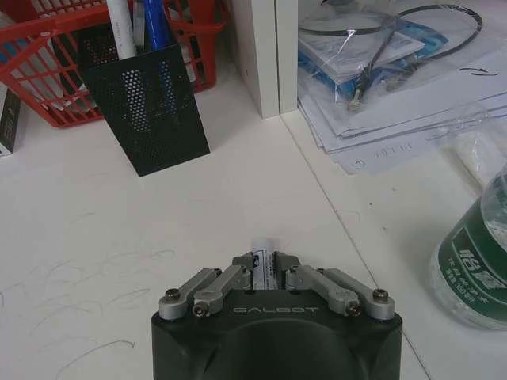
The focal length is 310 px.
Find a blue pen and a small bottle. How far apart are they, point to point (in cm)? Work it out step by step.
Blue pen: at (154, 27), depth ≈ 24.2 cm
Small bottle: at (469, 261), depth ≈ 15.8 cm
Offset in the image plane ≈ 25.1 cm
Depth offset = 24.2 - 15.8 = 8.4 cm
Straight-line distance = √(offset in the image plane² + depth offset²) = √(25.1² + 8.4²) = 26.5 cm
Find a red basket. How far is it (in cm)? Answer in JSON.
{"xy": [37, 47], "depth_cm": 25.7}
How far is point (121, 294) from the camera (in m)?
0.226
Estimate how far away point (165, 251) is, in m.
0.243
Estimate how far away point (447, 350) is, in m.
0.184
